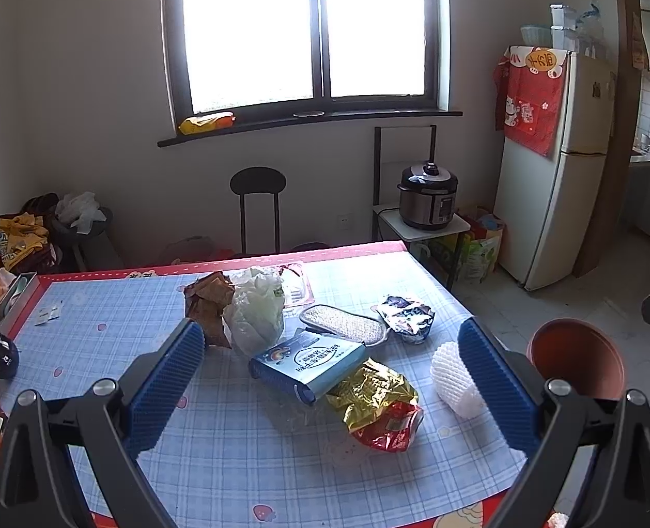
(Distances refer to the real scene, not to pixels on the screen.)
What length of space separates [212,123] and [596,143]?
1.948 metres

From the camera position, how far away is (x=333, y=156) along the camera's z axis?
150.7 cm

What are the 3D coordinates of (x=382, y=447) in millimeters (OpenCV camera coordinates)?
(72, 238, 357)

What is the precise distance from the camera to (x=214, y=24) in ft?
3.615

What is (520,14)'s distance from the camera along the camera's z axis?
116.6 centimetres

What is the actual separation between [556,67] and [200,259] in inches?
78.29

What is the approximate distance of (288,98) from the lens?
1426mm

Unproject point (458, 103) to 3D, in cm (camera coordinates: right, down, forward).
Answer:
(75.2, -88.6, 150.8)

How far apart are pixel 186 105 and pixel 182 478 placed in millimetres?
1465

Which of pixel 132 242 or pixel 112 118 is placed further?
pixel 132 242

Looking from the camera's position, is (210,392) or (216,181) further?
(216,181)

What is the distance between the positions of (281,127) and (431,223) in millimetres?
823

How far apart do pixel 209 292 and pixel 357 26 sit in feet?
4.977

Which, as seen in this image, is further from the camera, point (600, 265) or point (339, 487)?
point (600, 265)

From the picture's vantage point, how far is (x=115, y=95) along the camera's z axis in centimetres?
104.1

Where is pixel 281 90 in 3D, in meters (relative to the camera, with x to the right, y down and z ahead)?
(-0.221, -0.847, 1.392)

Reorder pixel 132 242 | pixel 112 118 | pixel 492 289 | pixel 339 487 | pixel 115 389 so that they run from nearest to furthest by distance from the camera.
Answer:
pixel 115 389 < pixel 339 487 < pixel 112 118 < pixel 132 242 < pixel 492 289

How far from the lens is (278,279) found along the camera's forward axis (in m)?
0.526

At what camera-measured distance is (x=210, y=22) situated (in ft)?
3.577

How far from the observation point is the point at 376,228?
5.845ft

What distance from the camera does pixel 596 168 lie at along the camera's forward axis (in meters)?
1.224

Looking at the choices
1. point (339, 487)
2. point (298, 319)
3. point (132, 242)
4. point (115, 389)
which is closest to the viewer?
point (115, 389)

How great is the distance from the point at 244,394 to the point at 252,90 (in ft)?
4.538
